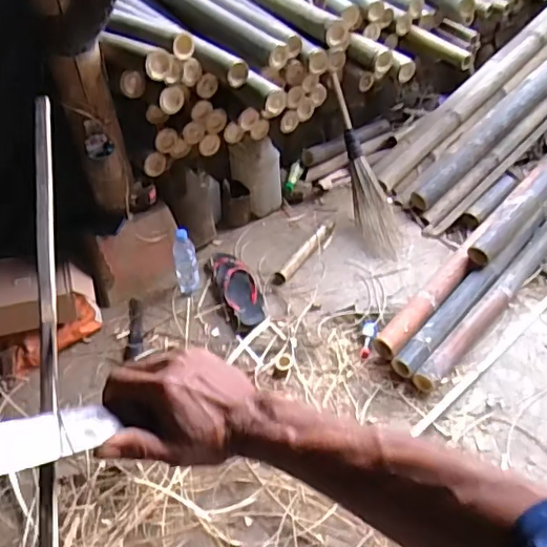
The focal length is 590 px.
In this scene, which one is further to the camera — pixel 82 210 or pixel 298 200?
pixel 298 200

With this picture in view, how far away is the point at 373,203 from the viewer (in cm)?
194.1

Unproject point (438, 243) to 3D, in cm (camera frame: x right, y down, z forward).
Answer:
(55.2, -10.2, 196.6)

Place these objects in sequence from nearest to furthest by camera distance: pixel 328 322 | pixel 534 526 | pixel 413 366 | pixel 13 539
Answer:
pixel 534 526, pixel 13 539, pixel 413 366, pixel 328 322

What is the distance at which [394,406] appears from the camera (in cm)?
158.4

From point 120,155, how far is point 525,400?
1.270 meters

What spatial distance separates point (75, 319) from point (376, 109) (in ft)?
5.348

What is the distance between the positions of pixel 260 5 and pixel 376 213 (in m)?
0.735

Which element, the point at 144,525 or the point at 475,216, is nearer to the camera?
the point at 144,525

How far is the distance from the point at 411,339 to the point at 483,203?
26.64 inches

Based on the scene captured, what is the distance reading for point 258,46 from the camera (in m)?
1.568

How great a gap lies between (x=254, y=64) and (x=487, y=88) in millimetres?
1049

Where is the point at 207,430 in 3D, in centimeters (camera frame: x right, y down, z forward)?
(-5.0, 11.8, 44.0)

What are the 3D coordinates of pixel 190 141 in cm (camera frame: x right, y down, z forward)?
(-23.9, -38.2, 169.6)

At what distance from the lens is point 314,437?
1.432 ft

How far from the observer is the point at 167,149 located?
5.499 feet

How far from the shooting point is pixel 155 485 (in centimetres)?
140.1

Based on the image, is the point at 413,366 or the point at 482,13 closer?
the point at 413,366

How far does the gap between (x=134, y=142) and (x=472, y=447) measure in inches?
48.00

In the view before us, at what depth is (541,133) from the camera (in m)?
2.181

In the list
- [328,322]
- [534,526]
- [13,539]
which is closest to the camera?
[534,526]

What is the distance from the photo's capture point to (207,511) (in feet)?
4.521

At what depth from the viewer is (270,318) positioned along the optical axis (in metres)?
1.762
